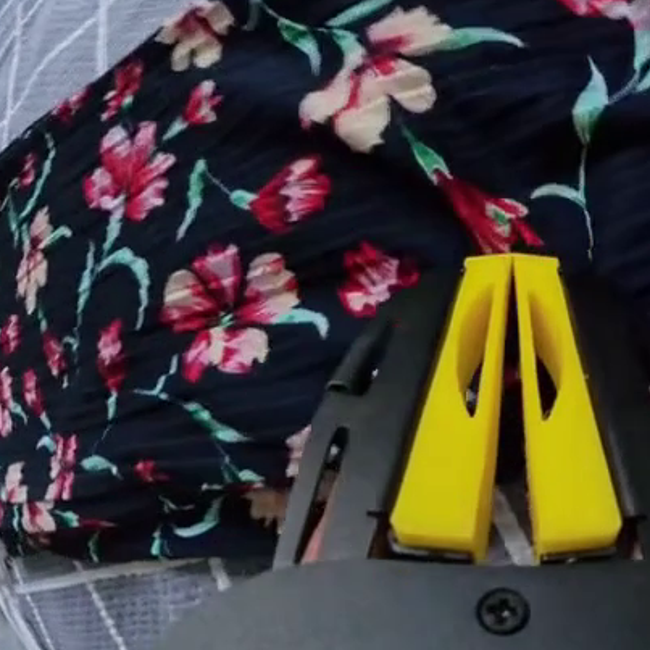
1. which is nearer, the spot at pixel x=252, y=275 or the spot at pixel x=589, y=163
the spot at pixel x=589, y=163
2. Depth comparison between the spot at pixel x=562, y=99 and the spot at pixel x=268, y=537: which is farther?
the spot at pixel x=268, y=537
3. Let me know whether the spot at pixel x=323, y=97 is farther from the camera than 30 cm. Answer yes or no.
no
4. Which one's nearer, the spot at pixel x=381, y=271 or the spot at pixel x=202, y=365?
the spot at pixel x=381, y=271
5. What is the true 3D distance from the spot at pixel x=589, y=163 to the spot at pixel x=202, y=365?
about 21.4 cm
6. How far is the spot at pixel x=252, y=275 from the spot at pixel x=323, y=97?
about 9.6 cm
